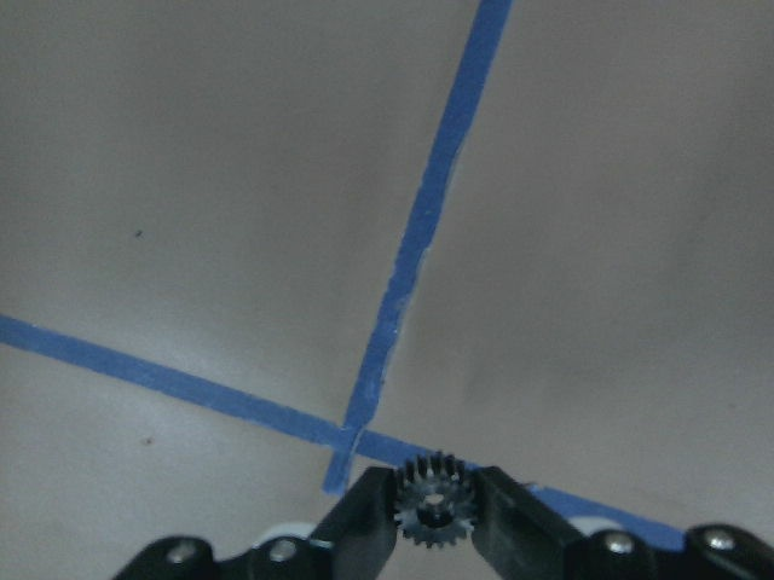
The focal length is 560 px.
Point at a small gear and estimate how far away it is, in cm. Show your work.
Location: (433, 504)
Edge pixels: (435, 453), (435, 544)
Span in the image = 544 - 453 = 91 px
Real span ≈ 2.3 cm
Distance from the camera = focal length * real span / span in the image = 560 * 2.3 / 91 = 14.2 cm
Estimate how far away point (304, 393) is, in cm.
20.6
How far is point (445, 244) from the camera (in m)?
0.194
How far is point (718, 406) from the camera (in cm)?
19.9
